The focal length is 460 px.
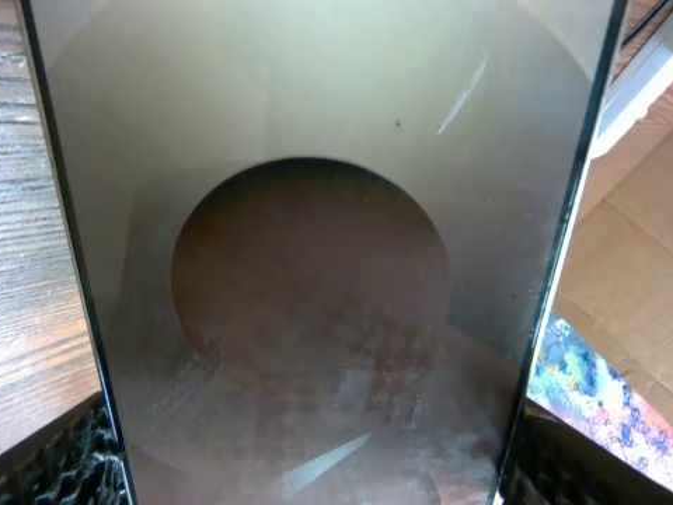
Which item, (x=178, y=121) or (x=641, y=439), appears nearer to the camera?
(x=178, y=121)

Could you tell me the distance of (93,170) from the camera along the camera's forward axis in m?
0.066

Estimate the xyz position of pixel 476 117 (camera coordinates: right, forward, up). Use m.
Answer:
(0.019, 0.062, 0.018)

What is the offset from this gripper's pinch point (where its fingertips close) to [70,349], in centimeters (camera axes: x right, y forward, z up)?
(-13.0, 12.9, -1.6)

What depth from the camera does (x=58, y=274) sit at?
0.599 feet

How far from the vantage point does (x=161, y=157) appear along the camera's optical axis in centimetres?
6.6

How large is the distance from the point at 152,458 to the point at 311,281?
0.051 m

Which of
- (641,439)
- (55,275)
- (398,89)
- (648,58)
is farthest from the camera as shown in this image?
(641,439)

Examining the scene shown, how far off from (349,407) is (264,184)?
0.145 ft

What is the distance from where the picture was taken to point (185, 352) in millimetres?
78

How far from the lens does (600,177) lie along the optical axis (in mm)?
646

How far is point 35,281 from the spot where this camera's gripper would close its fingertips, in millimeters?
145

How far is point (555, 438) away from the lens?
0.074m

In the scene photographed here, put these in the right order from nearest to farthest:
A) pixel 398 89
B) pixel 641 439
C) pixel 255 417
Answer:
pixel 398 89 < pixel 255 417 < pixel 641 439

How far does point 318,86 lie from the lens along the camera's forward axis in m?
0.062

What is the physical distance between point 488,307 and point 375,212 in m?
0.025

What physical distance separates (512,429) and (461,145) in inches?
2.17

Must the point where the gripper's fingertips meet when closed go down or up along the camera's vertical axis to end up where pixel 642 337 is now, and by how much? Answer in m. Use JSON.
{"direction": "down", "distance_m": 0.111}

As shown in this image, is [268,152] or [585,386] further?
[585,386]

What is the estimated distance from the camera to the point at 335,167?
0.066 metres

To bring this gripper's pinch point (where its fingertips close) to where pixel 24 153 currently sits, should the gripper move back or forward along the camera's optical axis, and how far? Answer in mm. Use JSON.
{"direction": "forward", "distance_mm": 42}

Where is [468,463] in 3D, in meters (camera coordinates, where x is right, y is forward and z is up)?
(0.025, 0.089, -0.041)

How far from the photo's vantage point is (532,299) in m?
0.073

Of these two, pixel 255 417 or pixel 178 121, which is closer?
pixel 178 121

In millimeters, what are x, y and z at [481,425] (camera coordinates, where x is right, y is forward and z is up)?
(27, 84, -32)

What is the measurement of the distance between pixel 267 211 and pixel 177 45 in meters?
0.025

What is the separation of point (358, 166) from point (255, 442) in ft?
0.186
